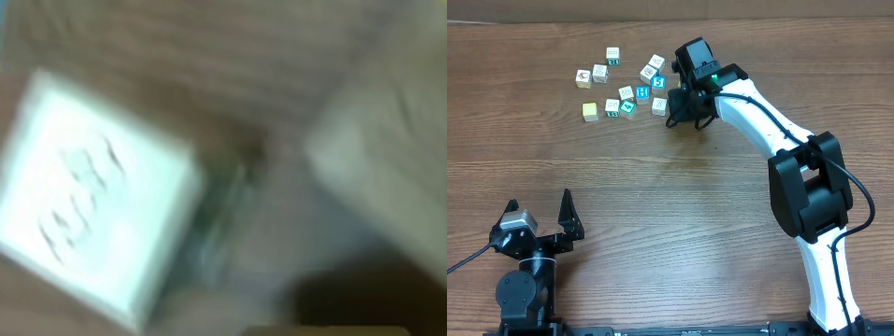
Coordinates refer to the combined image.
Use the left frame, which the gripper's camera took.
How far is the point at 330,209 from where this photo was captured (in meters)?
0.126

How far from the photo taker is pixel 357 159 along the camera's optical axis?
0.094 m

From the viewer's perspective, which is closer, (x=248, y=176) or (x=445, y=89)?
(x=445, y=89)

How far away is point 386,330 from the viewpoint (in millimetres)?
109

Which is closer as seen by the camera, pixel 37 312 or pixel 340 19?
pixel 340 19

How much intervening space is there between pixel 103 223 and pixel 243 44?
0.151 ft

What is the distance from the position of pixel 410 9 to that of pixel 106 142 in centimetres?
5.9

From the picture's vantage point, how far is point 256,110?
13.1cm

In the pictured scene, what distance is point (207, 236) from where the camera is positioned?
0.381ft

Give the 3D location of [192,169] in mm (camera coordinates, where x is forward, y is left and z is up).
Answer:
(103, 4, 0)

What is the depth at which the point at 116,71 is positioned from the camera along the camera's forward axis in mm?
142

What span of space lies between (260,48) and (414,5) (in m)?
0.031

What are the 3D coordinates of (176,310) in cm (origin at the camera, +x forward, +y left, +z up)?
(13.9, 0.9, -2.9)

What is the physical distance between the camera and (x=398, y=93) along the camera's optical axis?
91 mm

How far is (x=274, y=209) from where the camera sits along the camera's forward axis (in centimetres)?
13.0

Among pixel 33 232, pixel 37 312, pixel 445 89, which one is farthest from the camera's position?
pixel 37 312

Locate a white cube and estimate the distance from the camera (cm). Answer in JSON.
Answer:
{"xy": [98, 201], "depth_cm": 11.0}

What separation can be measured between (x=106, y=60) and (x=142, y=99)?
0.012m
